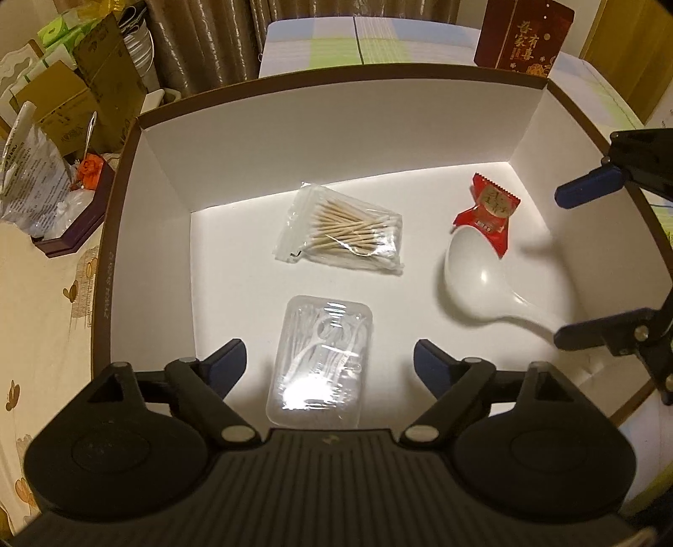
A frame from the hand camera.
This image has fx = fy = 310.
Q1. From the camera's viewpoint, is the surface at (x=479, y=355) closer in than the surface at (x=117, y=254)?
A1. No.

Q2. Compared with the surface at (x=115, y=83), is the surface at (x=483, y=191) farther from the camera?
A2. No.

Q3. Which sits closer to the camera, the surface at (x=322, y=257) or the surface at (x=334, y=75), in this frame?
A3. The surface at (x=334, y=75).

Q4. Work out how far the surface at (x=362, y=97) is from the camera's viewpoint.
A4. 7.6 inches.

